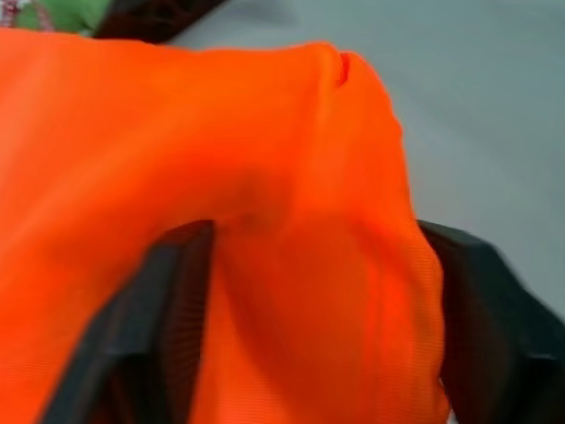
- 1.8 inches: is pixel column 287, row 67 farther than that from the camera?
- Yes
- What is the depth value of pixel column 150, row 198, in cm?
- I'd estimate 9.7 centimeters.
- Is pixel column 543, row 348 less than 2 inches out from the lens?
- No
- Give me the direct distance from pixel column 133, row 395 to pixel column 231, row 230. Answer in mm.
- Somewhere around 46 millimeters.
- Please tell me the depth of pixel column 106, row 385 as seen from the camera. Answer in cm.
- 5.8 centimeters.
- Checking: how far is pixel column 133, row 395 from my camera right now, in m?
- Pixel column 133, row 395 sits about 0.061 meters away.
